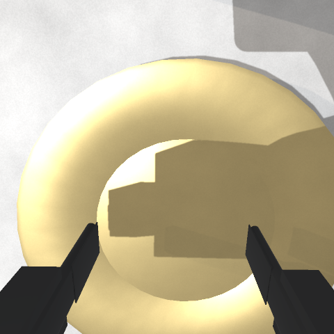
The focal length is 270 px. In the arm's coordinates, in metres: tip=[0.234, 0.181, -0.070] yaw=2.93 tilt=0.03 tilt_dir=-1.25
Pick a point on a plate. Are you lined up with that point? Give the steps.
Plate: pixel (184, 196)
Going straight down, the gripper lands at: (174, 222)
Gap right in the picture ≈ 0.006 m
Gap up in the picture ≈ 0.018 m
Picture right, in the arm's axes = (cos(yaw), sin(yaw)) = (cos(2.93), sin(2.93)) = (-0.978, 0.210)
Picture up, in the arm's axes = (-sin(yaw), cos(yaw)) = (-0.210, -0.978)
Move = gap right * picture right + gap up * picture up = 0.006 * (-0.978, 0.210) + 0.018 * (-0.210, -0.978) = (-0.010, -0.016) m
New position = tip + move = (0.234, 0.181) + (-0.010, -0.016) = (0.224, 0.165) m
Distance to move = sqrt((-0.010)^2 + (-0.016)^2) = 0.019 m
Lined up (within 0.02 m)? 0.019 < 0.02, so yes
